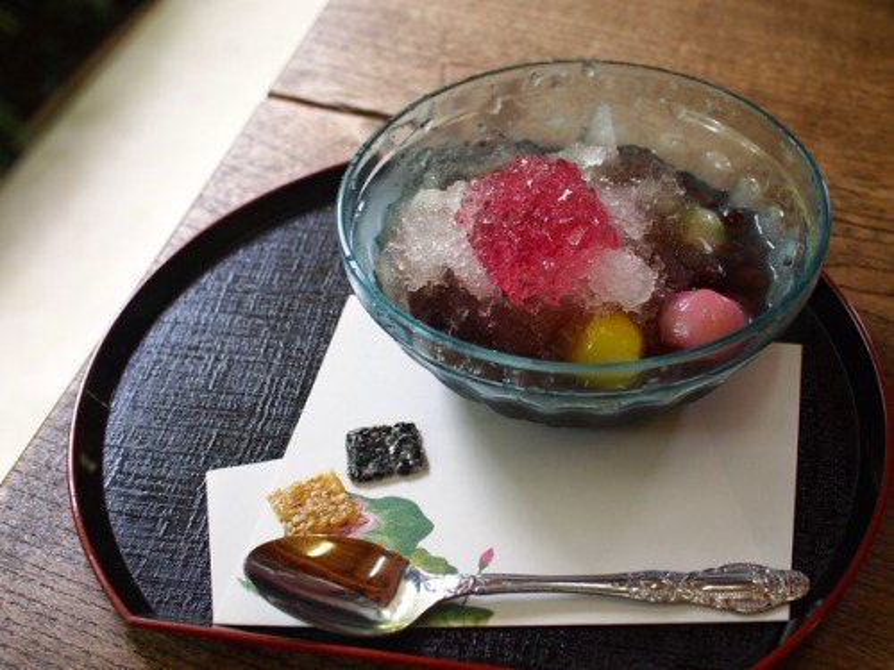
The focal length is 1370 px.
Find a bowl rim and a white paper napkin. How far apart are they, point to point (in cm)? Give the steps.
Bowl rim: at (551, 363), depth ≈ 32.7 cm
White paper napkin: at (540, 481), depth ≈ 35.9 cm
Difference across the image ≈ 3.2 cm
Depth difference = 35.9 − 32.7 = 3.2 cm
Distance = √(difference across the image² + depth difference²) = √(3.2² + 3.2²) = 4.5 cm
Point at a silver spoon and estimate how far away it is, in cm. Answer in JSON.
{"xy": [410, 590], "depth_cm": 33.4}
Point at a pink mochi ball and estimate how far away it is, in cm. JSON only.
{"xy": [700, 318], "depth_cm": 35.2}
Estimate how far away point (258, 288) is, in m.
0.418
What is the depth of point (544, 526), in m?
0.349
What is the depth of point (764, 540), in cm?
34.1
